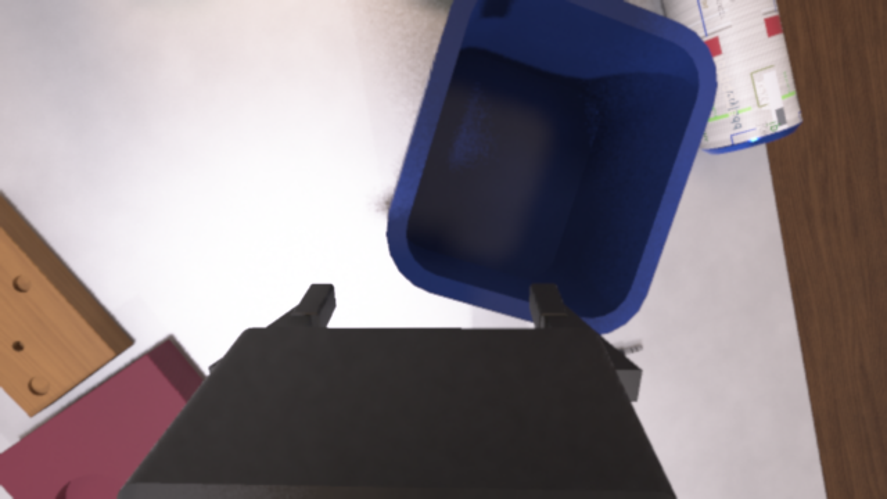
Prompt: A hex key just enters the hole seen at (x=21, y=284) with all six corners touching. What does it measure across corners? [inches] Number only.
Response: 0.4

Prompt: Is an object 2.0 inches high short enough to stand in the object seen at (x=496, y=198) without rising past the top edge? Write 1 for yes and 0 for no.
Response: 1

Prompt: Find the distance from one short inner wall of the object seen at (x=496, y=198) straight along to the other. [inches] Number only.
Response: 4.8

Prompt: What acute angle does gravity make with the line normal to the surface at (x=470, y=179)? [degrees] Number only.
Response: 0

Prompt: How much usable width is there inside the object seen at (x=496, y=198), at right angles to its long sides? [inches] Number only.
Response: 4.0

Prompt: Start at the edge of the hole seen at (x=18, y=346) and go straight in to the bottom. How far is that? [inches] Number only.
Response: 0.2

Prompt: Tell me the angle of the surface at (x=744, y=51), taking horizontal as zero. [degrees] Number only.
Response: 22

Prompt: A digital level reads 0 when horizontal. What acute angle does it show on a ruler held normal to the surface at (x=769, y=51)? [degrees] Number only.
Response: 84

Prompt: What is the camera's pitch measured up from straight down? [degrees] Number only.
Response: 9

